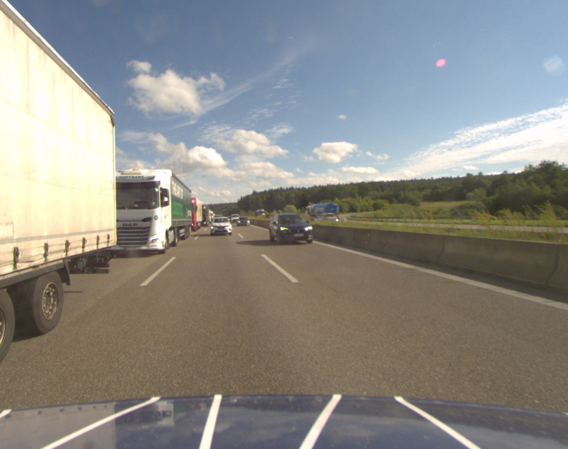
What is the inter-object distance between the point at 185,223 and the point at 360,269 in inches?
593

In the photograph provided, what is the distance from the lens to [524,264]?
28.9ft

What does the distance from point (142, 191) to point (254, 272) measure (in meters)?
7.60

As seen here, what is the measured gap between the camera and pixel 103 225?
644cm

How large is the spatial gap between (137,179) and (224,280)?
23.6 feet

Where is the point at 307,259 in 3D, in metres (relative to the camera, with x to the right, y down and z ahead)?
(0.75, 1.28, 13.43)

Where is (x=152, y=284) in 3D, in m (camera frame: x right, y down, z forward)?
(-3.35, 1.53, 8.48)

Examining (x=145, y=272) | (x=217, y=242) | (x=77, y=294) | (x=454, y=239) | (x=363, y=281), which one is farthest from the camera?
(x=217, y=242)

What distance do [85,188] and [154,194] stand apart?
10.6 m

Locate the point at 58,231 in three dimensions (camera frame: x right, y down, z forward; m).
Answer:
(-3.26, 0.10, 4.56)

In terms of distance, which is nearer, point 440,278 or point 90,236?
point 90,236

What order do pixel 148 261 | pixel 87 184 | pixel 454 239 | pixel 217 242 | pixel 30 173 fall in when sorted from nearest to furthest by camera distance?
1. pixel 30 173
2. pixel 87 184
3. pixel 454 239
4. pixel 148 261
5. pixel 217 242

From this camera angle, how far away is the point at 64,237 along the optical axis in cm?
481

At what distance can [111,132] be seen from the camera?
715 centimetres

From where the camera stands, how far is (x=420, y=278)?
378 inches

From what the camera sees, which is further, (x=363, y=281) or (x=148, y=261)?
(x=148, y=261)

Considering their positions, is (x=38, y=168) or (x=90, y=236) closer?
(x=38, y=168)

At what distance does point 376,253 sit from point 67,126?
12.9 metres

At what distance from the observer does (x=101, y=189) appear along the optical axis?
645 centimetres

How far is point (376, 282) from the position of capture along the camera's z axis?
9.05 meters

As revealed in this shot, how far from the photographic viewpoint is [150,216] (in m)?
13.5

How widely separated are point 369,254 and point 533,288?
7.07 meters

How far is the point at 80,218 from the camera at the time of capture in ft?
17.6
